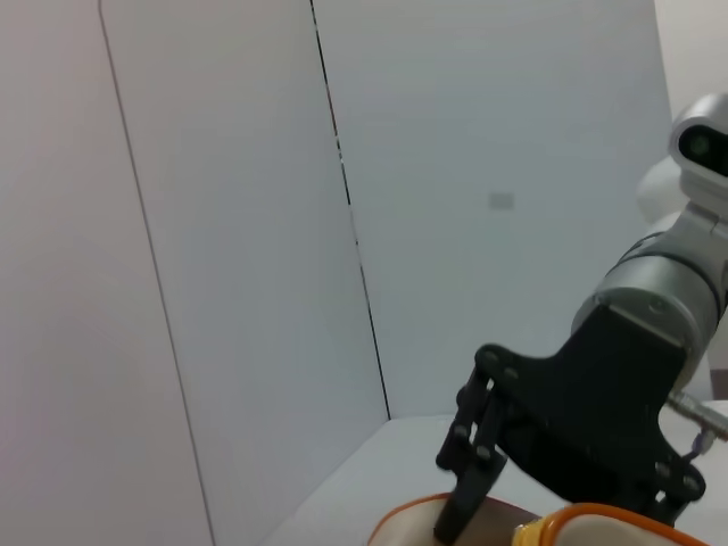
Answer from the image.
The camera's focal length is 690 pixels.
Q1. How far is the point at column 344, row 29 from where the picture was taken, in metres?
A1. 0.909m.

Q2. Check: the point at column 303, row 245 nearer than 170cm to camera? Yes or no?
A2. Yes.

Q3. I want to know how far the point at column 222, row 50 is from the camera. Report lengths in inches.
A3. 28.1in.

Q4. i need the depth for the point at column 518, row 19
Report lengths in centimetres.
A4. 82.7cm.

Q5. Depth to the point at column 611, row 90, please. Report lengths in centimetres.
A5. 80.2cm.

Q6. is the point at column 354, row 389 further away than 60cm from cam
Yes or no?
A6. Yes.

